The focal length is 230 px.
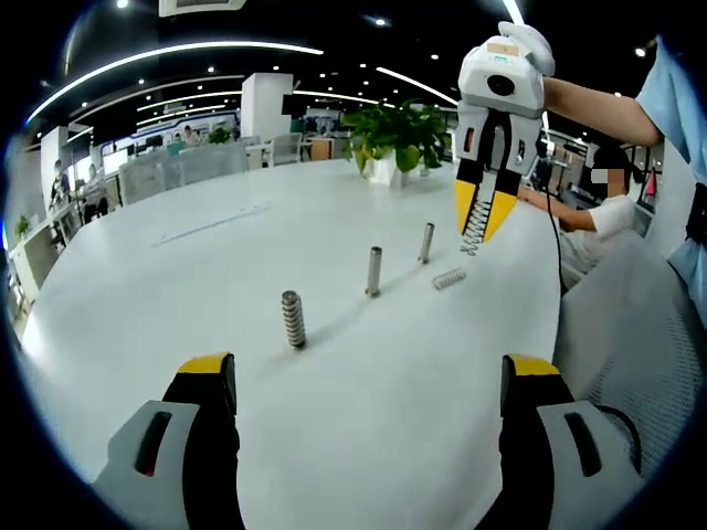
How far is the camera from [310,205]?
1.707 ft

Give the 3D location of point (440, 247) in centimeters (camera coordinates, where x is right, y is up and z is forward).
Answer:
(12.8, 1.7, 37.7)

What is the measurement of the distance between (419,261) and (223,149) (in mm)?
1044

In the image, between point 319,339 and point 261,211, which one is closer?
point 319,339

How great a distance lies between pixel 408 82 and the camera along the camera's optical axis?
4.59 m

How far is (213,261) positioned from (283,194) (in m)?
0.34

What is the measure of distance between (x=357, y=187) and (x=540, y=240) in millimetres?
547

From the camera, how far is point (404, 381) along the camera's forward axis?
0.551ft

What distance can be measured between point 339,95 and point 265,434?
6.95 metres

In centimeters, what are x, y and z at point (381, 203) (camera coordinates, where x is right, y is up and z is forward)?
(4.5, 13.3, 56.1)

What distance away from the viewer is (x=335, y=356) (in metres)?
0.19

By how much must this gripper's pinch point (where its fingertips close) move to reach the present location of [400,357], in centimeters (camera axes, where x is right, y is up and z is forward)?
(2.9, -2.8, 7.4)

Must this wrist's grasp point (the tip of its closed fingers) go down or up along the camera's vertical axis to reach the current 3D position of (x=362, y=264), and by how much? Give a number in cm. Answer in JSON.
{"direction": "up", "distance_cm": 5.0}

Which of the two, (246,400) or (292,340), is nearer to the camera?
(246,400)

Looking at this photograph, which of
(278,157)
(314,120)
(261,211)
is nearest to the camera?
(261,211)

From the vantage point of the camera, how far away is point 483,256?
36.1cm

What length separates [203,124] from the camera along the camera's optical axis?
404.1 centimetres

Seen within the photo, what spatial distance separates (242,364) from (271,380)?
3.1 centimetres

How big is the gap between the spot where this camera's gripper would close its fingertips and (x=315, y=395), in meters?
0.07

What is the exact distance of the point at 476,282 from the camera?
29.5cm

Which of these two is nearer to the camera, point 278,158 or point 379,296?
point 379,296

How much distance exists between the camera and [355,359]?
18.5 centimetres

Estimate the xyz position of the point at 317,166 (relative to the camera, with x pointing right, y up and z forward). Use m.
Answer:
(-0.218, 0.437, 1.039)

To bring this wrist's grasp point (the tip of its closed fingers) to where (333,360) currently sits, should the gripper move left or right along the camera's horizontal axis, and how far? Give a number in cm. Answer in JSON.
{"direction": "left", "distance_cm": 2.9}

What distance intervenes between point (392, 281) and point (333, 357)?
132mm

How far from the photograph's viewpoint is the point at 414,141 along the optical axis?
0.62m

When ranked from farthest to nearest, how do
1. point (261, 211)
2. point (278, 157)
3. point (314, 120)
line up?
point (314, 120) → point (278, 157) → point (261, 211)
